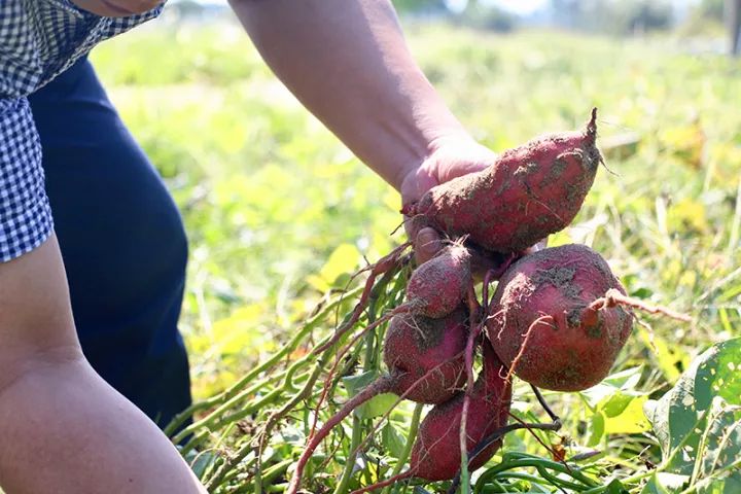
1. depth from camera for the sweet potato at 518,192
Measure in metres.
0.98 meters
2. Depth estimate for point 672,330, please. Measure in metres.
1.37 meters
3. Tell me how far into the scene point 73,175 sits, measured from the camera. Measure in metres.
1.28 meters
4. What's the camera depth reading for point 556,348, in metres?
0.89 meters
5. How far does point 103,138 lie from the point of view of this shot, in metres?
1.29 meters
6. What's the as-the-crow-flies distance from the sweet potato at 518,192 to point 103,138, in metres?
0.47 meters
